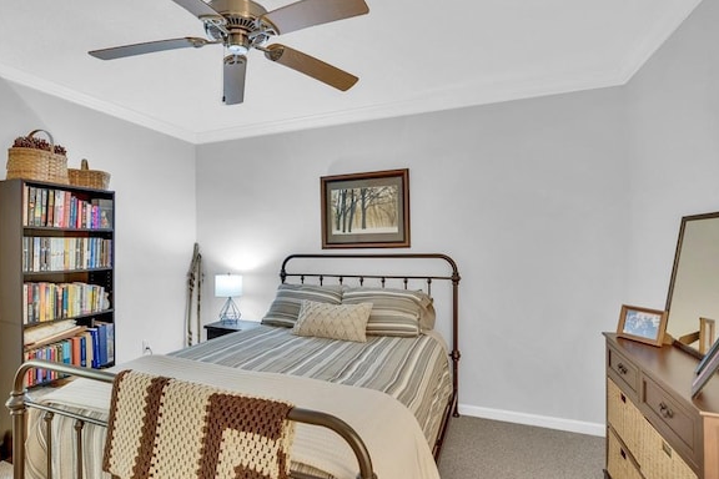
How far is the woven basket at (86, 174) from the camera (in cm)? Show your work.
Edge pixels: (67, 170), (110, 178)
True size ≈ 32.4 cm
Size in pixels = sqrt((110 - 67)^2 + (178 - 170)^2) = 44 px
Focal length ≈ 400 px
Depth = focal length * true size / size in pixels = 400 * 32.4 / 44 = 294.5 cm
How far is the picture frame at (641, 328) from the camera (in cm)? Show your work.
Edge pixels: (618, 321), (665, 329)
True size ≈ 23.6 cm
Size in pixels = sqrt((665 - 618)^2 + (329 - 321)^2) = 48 px
Depth = focal length * true size / size in pixels = 400 * 23.6 / 48 = 196.7 cm
